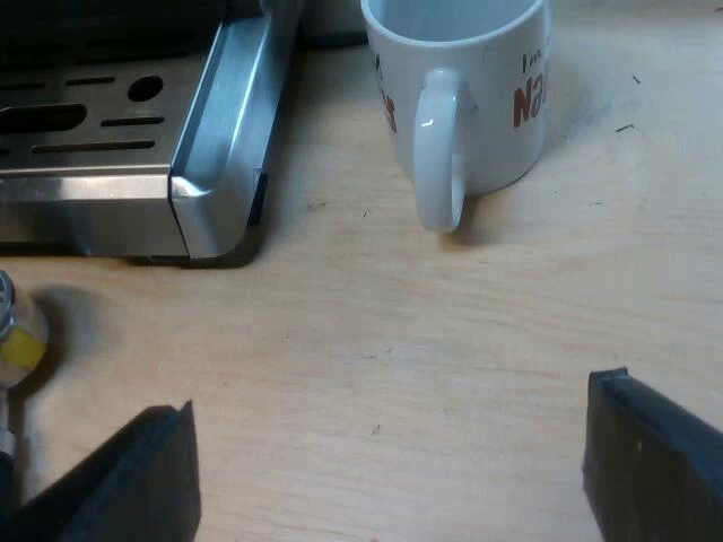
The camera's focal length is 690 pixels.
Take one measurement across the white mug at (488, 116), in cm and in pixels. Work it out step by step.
Physical size ≈ 7.8 cm
Edge pixels: (385, 116), (546, 116)
Apparent size = 546 - 385 = 161 px
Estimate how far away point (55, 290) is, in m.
0.367
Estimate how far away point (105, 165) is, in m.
0.327
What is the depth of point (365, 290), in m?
0.334
